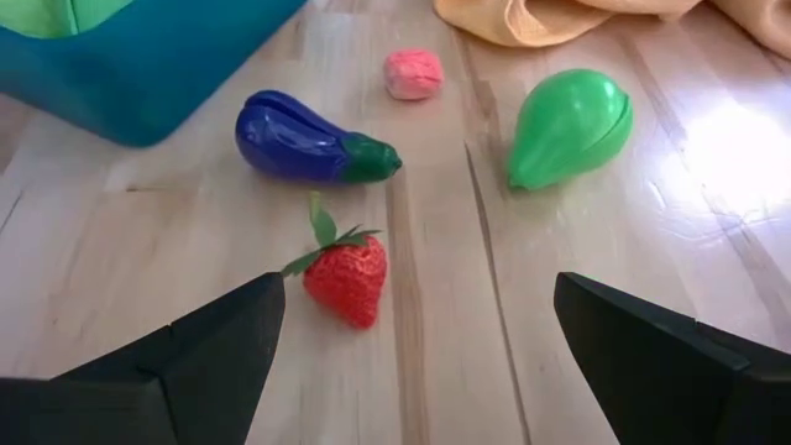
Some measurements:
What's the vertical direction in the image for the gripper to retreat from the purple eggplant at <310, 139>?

down

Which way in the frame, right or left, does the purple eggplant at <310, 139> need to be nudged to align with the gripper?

right

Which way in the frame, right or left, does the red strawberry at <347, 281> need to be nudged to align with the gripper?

right

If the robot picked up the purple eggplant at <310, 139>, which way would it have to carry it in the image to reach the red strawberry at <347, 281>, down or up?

down

